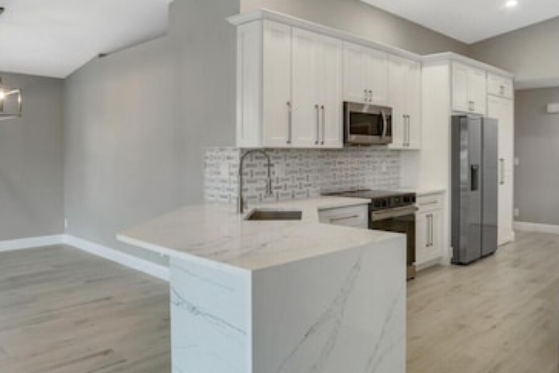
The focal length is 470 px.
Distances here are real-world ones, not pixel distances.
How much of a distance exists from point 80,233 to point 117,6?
3.39 m

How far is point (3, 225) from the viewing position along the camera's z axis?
23.0 ft

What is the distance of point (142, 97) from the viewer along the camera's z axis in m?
5.36

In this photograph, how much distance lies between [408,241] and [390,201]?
0.46 meters

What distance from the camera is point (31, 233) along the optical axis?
23.6ft

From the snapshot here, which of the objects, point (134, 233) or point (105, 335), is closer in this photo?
point (134, 233)

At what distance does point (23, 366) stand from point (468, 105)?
4.63 m

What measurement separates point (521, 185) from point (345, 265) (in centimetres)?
622

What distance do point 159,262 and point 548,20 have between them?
549 centimetres

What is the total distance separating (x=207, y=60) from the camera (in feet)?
14.2

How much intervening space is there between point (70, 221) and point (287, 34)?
15.8ft

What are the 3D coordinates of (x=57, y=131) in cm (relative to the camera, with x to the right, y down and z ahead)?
(-306, -81, 730)

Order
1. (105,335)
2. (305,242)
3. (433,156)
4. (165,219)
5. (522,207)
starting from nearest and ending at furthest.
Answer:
(305,242), (165,219), (105,335), (433,156), (522,207)

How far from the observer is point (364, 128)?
448cm

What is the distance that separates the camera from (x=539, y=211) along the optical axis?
698 centimetres

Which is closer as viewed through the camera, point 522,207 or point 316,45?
point 316,45

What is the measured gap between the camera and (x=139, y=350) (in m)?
3.45

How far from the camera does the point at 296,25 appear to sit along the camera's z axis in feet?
12.7

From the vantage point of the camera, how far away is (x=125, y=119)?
5.72 m

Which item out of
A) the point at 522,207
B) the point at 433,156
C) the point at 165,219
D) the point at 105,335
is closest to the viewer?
the point at 165,219

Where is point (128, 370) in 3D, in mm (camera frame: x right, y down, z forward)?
(-872, 1092, 3164)

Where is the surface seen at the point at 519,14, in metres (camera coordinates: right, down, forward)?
(2.97, -2.13, 5.34)

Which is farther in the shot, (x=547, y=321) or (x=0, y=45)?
(x=0, y=45)
